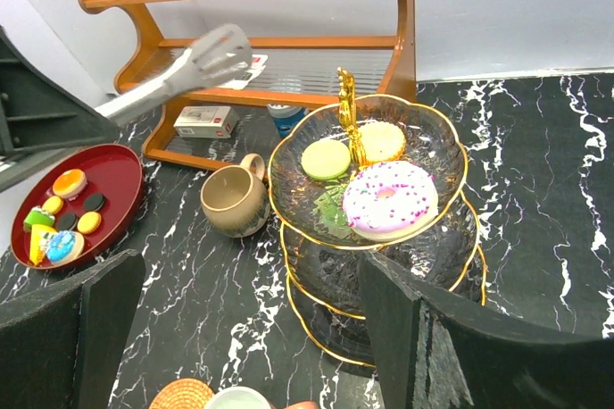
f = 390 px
Input: Identify whether the green round sweet at pixel (327,159) is left or right of the gripper in the image.
Output: In this image, the green round sweet at pixel (327,159) sits on the gripper's right.
Input: Looking at the gripper, is the pink donut off to its left or its right?
Output: The lateral correction needed for the pink donut is to the right.
Input: The green round sweet at pixel (327,159): how far in front of the fingers, along the direction the hand points?
Output: Moving straight along its axis, the tool tip reaches the level of the green round sweet at pixel (327,159) after 0.178 metres.
Input: What is the remaining forward travel for the fingers to reach the pink donut?
Output: In the gripper's forward direction, the gap from the tips to the pink donut measures 0.099 metres.
